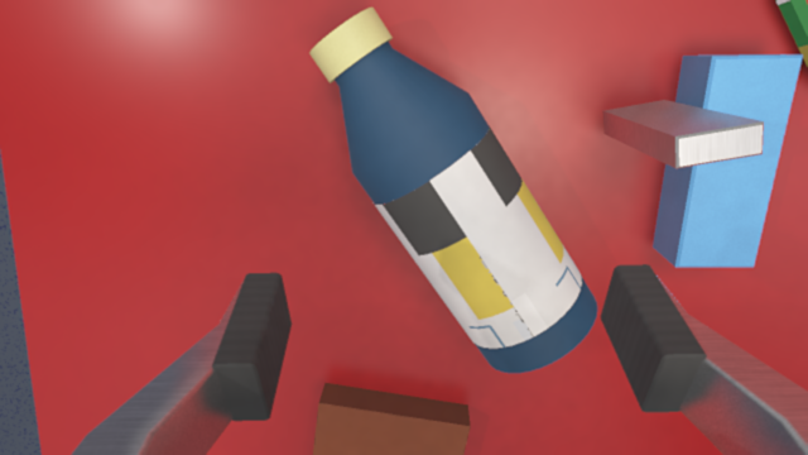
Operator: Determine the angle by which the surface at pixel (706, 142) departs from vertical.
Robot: approximately 90°
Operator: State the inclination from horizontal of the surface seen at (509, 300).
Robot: approximately 1°
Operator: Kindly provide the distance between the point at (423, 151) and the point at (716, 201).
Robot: approximately 5 inches
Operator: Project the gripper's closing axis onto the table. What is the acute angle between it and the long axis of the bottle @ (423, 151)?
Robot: approximately 57°
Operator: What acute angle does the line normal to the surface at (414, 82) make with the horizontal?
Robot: approximately 41°
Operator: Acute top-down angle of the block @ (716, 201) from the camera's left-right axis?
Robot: approximately 89°
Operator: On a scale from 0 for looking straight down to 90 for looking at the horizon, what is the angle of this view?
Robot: approximately 20°
